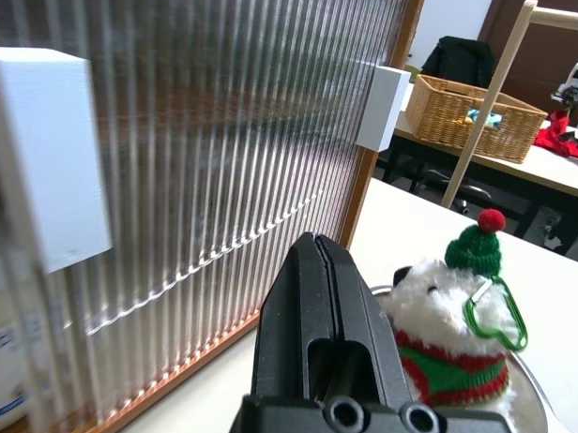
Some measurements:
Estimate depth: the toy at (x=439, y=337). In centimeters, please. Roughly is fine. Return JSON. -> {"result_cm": 20}
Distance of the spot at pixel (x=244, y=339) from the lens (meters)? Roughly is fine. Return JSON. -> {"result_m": 0.28}
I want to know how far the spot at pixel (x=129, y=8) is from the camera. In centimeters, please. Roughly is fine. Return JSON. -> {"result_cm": 11}
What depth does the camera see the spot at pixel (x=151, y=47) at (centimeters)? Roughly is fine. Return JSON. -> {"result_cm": 12}
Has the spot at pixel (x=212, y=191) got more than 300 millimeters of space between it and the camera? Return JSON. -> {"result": false}
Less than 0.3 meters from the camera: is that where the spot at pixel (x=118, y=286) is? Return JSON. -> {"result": true}
